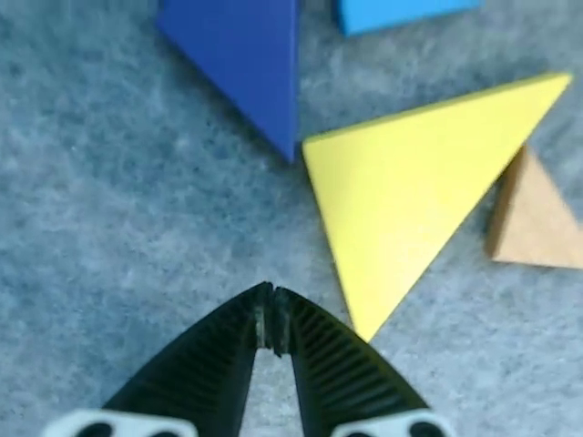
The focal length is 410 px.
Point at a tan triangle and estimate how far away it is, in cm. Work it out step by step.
Location: (533, 219)
Edge pixels: (533, 264), (542, 166)
Size in the image = sqrt((542 - 533)^2 + (264 - 166)^2) = 98 px
Physical size ≈ 2.9 cm
Distance = focal length * physical size / size in the image = 410 * 2.9 / 98 = 12.1 cm
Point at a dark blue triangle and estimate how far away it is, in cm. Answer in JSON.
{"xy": [241, 55], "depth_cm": 10.1}
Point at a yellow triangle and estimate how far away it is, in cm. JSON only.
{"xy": [410, 187], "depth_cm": 11.3}
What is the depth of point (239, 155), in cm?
11.9
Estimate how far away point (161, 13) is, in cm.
9.8
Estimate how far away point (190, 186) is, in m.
0.123
